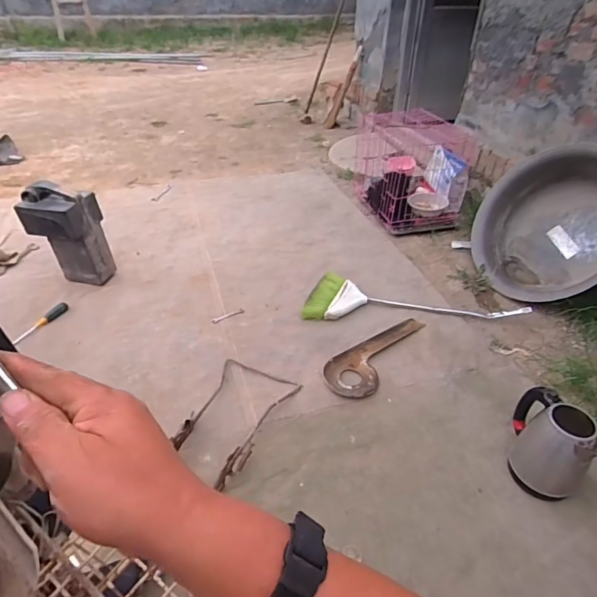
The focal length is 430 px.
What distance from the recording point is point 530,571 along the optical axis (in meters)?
0.813

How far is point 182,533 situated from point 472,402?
1.116 metres

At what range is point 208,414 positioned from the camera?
1.129 meters

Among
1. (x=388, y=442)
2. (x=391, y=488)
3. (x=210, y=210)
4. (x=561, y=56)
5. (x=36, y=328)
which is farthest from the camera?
(x=210, y=210)

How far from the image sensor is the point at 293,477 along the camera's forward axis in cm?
102.2

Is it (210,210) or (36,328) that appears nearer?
(36,328)

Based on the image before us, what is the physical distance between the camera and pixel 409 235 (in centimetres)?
206.2

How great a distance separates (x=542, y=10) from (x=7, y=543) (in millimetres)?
2328

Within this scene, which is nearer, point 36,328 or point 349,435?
point 349,435

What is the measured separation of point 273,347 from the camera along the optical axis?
1410mm

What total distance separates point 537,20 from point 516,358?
145.8 centimetres

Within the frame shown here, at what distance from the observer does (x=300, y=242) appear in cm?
193.6

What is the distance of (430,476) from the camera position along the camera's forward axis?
1.008 m

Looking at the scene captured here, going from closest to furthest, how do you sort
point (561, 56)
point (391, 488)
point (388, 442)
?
point (391, 488), point (388, 442), point (561, 56)

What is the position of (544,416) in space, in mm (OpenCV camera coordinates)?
(565, 270, 951)

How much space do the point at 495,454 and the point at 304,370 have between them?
57.9 cm

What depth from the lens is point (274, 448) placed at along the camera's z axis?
109.1cm

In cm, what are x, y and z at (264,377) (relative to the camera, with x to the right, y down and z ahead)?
(-10.2, 23.8, 128.2)

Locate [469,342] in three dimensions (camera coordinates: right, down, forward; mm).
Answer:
(581, 151, 1425)

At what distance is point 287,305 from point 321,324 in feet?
0.490

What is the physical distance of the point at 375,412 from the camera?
46.02 inches

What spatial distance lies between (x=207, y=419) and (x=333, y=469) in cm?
35.3

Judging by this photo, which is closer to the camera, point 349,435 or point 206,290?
point 349,435
